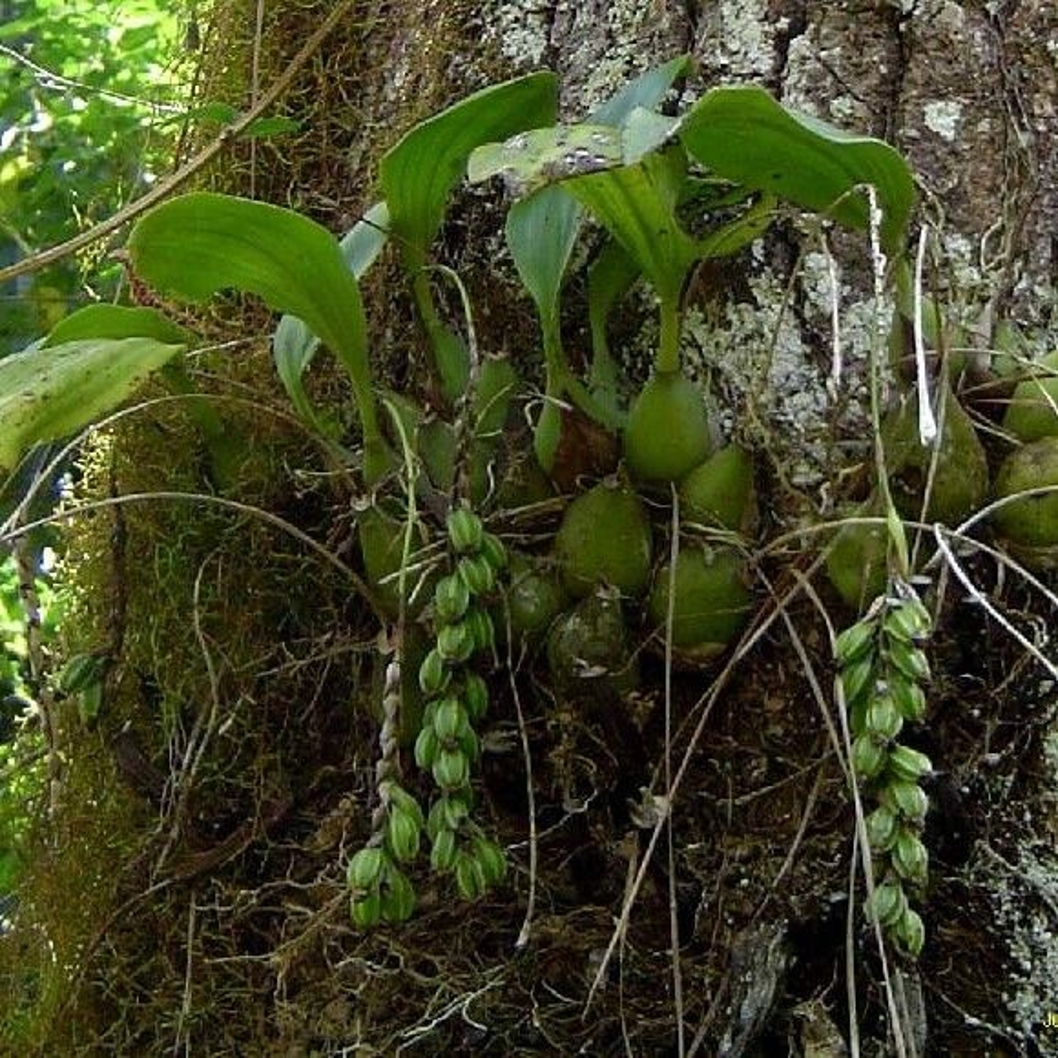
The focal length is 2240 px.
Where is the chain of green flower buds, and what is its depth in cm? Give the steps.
Position in the image: (458, 706)
Edges: (458, 889), (462, 506)
Size in pixels = √((462 - 458)² + (889 - 506)²) = 383 px
Real size ≈ 11.6 cm
Depth = focal length · real size / size in pixels = 2240 · 11.6 / 383 = 67.8 cm
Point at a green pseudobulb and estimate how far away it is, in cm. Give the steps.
Position in the image: (949, 464)
Edges: (905, 400), (962, 520)
Size in pixels = √((962 - 905)² + (520 - 400)²) = 133 px
Real size ≈ 4.2 cm
Depth = focal length · real size / size in pixels = 2240 · 4.2 / 133 = 70.7 cm
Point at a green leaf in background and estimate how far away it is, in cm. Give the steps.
Position in the image: (564, 219)
Edges: (557, 394), (648, 70)
Size in pixels = √((648 - 557)² + (394 - 70)²) = 337 px
Real size ≈ 11.0 cm
Depth = focal length · real size / size in pixels = 2240 · 11.0 / 337 = 73.1 cm
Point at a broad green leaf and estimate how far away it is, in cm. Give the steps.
Position in the image: (263, 269)
Edges: (165, 203), (383, 455)
Size in pixels = √((383 - 165)² + (455 - 203)²) = 333 px
Real size ≈ 10.6 cm
Depth = focal length · real size / size in pixels = 2240 · 10.6 / 333 = 71.3 cm
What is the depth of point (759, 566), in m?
0.728
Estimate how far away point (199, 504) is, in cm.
85.3
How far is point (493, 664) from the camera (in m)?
0.747
